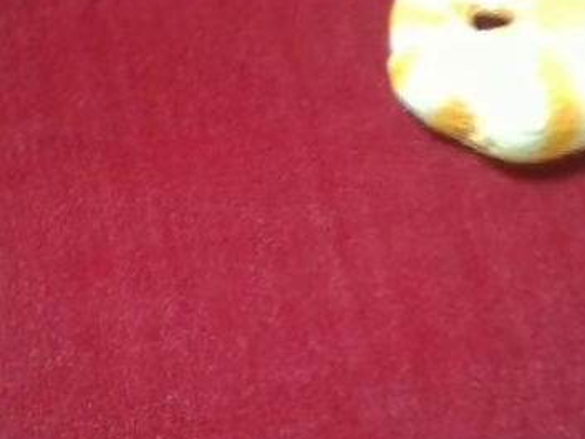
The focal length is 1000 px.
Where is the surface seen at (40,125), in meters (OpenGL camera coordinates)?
(-0.102, 0.038, -0.405)

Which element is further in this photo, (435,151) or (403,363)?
(435,151)

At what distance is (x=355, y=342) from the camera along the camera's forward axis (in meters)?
0.38

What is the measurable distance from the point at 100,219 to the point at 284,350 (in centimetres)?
8.9

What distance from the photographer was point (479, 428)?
1.203 ft

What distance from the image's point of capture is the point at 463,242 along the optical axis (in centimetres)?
39.2

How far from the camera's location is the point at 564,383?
0.37 m

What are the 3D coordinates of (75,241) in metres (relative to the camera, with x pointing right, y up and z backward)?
(-0.084, -0.008, -0.388)

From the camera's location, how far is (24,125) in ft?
1.33

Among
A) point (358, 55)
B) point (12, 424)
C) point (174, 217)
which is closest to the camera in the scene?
point (12, 424)

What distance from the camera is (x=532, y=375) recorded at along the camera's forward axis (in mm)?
374

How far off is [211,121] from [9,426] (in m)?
0.14

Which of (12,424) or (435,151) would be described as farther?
(435,151)

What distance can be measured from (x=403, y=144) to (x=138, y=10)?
126 millimetres

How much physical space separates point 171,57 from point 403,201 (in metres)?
0.11

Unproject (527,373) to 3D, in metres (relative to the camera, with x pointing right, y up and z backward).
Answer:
(0.086, -0.057, -0.374)

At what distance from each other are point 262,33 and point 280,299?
116mm

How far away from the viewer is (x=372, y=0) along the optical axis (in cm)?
42.9

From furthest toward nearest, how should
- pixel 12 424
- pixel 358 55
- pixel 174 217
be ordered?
1. pixel 358 55
2. pixel 174 217
3. pixel 12 424

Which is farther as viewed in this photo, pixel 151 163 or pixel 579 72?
pixel 151 163

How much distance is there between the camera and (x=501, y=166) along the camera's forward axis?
0.40m

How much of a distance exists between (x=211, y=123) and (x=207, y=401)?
0.11 meters

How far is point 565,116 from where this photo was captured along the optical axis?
0.37 meters
